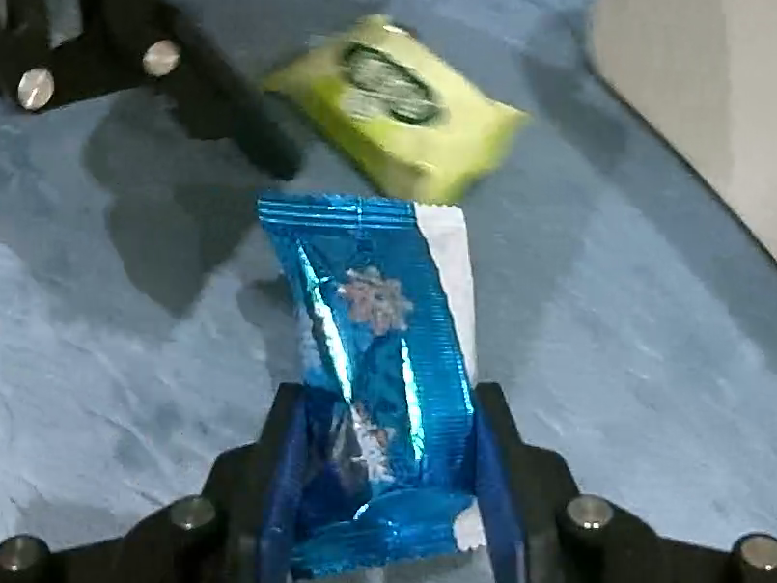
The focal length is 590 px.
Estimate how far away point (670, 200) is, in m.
0.16
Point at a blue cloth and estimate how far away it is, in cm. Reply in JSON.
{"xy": [13, 323], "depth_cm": 13.7}
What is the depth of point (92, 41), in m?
0.10
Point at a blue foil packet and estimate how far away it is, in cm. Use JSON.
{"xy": [388, 476], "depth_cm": 10.6}
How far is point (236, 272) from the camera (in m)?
0.15
